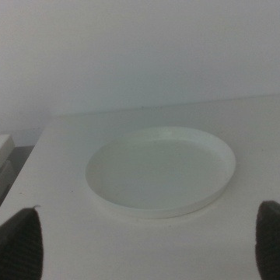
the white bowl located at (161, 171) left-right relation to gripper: right
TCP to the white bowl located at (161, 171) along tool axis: 30.4 centimetres
